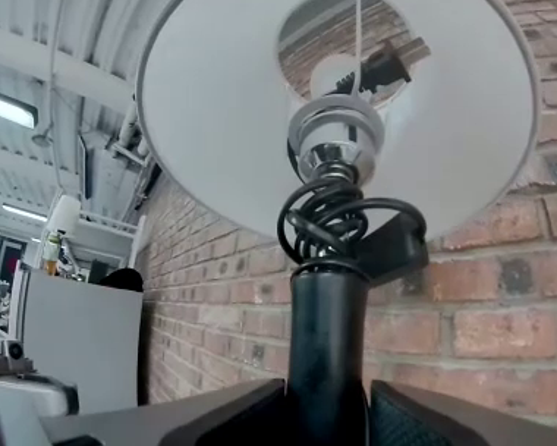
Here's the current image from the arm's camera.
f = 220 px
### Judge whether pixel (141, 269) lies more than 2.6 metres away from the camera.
no

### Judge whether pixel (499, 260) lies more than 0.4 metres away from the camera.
no

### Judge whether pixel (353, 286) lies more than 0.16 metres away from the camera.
no

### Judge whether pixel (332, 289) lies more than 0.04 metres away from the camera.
yes

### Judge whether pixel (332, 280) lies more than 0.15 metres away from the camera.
no

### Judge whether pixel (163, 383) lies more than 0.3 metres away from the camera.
yes

